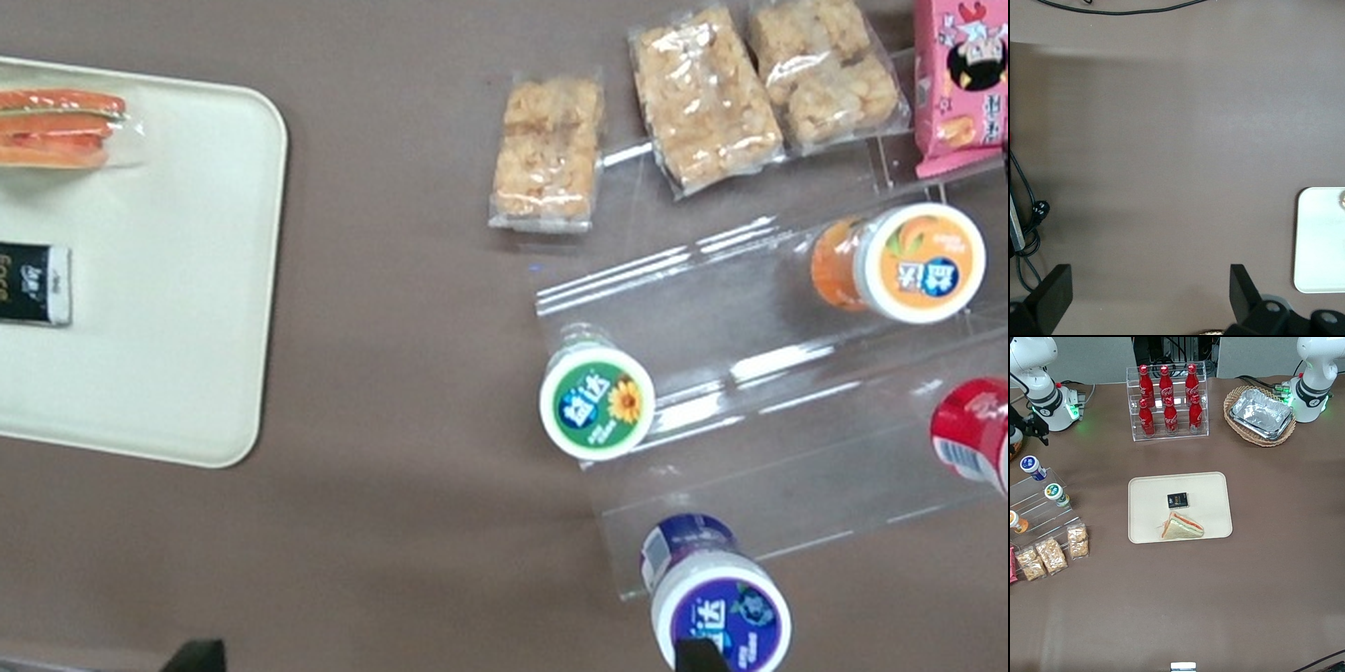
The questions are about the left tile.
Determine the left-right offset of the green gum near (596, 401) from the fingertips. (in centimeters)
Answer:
5.2 cm to the right
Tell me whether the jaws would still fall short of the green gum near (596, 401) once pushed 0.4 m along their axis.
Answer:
no
